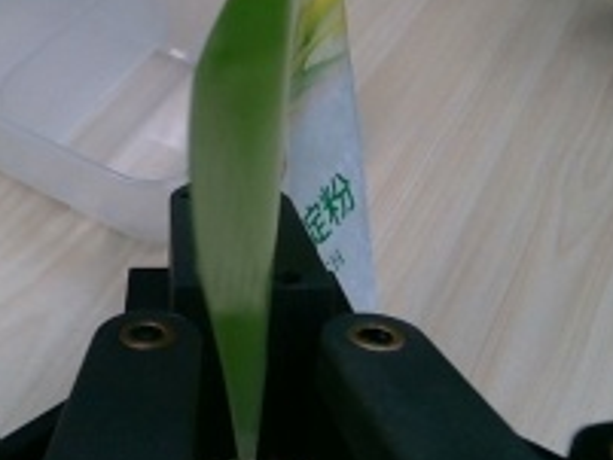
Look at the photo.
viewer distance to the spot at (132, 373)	6.9 cm.
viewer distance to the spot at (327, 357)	7.7 cm.
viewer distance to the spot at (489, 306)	30.6 cm.
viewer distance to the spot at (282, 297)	8.5 cm.
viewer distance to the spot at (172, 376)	7.0 cm.
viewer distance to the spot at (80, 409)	6.2 cm.
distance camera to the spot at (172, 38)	37.2 cm.
